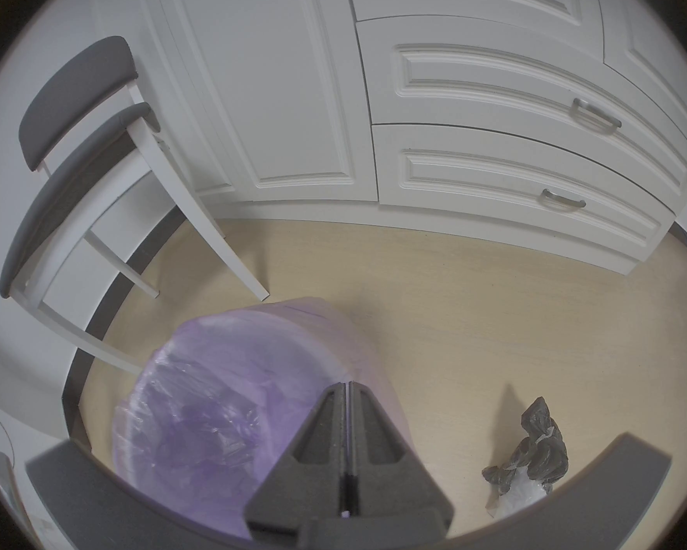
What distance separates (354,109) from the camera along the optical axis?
0.306 m

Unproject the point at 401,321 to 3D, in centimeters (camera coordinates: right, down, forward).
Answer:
(11.0, 8.7, 37.0)

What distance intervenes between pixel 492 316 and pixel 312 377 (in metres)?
0.381

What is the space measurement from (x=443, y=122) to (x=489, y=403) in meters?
0.472

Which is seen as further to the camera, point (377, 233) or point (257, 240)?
point (257, 240)

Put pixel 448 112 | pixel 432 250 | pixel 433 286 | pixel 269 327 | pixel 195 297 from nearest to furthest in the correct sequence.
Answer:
pixel 269 327
pixel 448 112
pixel 433 286
pixel 432 250
pixel 195 297

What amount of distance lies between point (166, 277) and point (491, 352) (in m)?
1.004

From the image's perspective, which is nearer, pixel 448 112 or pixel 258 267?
pixel 448 112

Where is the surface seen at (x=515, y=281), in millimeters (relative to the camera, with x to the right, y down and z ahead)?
(377, 11, 361)

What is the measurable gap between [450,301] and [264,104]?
55.9 centimetres

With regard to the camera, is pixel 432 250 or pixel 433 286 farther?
pixel 432 250

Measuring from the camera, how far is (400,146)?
33.7 cm

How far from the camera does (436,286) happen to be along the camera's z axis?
1.302 feet

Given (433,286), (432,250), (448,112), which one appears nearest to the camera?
(448,112)

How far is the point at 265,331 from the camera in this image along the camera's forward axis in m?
0.132

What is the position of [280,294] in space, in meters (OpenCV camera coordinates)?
(-0.148, 0.045, 0.462)

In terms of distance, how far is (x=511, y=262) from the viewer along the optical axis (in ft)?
1.277

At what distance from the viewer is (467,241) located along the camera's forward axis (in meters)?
0.449

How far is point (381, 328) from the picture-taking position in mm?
369

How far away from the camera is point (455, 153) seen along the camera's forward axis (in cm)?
30.8

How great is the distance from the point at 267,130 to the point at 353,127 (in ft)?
0.660

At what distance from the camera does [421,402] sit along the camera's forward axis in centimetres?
27.7

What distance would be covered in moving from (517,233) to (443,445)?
1.537 feet
